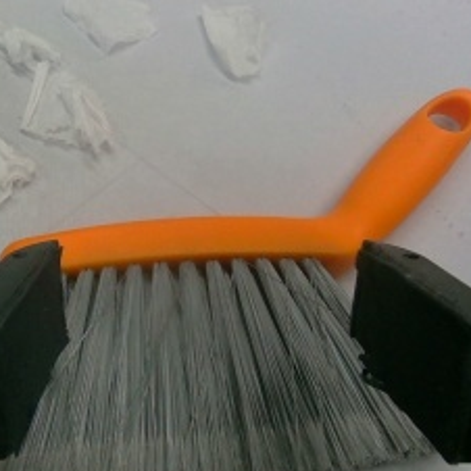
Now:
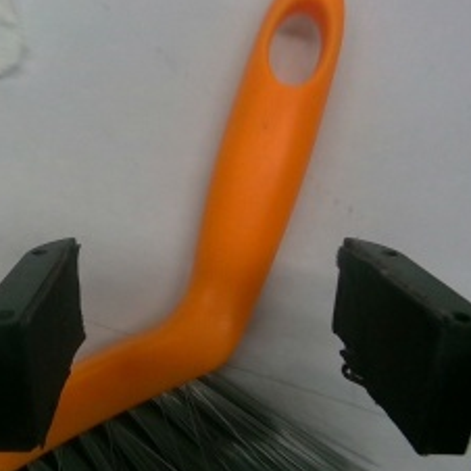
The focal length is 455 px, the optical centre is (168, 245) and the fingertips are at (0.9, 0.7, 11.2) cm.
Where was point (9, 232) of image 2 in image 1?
[198, 151]
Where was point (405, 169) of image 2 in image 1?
out of view
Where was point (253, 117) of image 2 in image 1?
[410, 135]
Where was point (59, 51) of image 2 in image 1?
[279, 83]
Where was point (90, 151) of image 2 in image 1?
[278, 134]
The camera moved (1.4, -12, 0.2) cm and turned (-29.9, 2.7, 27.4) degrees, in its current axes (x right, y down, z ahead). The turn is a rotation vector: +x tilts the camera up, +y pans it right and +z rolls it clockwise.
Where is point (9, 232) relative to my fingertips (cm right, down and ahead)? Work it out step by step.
In image 1: (198, 151)
Lens distortion: small
Corrected for the turn = (198, 151) rotated by (29.9, -2.7, -27.4) degrees = (53, -146)
Parallax in y = -146 - 232 = -378 px
Pixels from centre = -146 - 245 = -391 px
Depth = (focal length * move down - pixels from centre * move ahead) / parallax = (455 * (-12) - (-391) * 0.2) / (-378) = (-5460 - (-78.2)) / (-378) = -5381.8 / (-378) = 14.2 cm
Right of the camera = (x - centre x) * depth / focal length = (9 - 168) * 14.2 / 455 = -5.0 cm
Down from the camera = (y - centre y) * depth / focal length = (232 - 245) * 14.2 / 455 = -0.4 cm
Offset = (right, down, depth) - fingertips = (-5.0, -0.4, 14.2) - (0.9, 0.7, 11.2) = (-5.9, -1.1, 3.0) cm
Would closing now pinch that exact spot? no
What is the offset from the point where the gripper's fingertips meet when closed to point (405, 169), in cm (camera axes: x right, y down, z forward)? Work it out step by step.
In image 1: out of view, so can't triangulate
Estimated depth: about 13.2 cm
Right of the camera = (x - centre x) * depth / focal length = (405 - 168) * 13.2 / 455 = 6.9 cm
Down from the camera = (y - centre y) * depth / focal length = (169 - 245) * 13.2 / 455 = -2.2 cm
Offset = (right, down, depth) - fingertips = (6.9, -2.2, 13.2) - (0.9, 0.7, 11.2) = (6.0, -2.9, 2.0) cm
Would closing now pinch that exact spot? no
